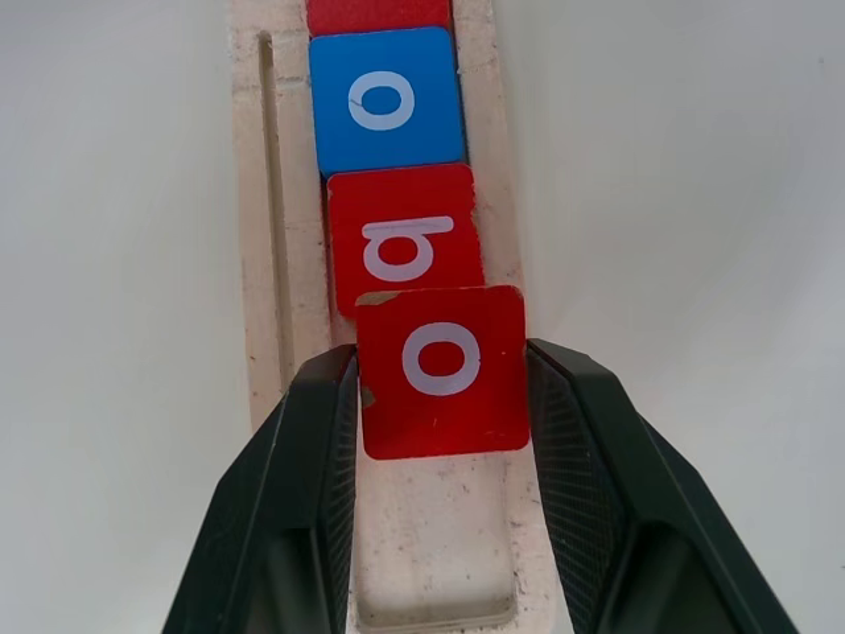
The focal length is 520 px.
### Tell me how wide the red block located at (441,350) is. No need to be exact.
It's about 0.03 metres across.

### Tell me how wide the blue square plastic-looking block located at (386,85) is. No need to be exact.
It's about 0.03 metres across.

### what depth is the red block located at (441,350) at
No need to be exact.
I'd estimate 0.09 metres.

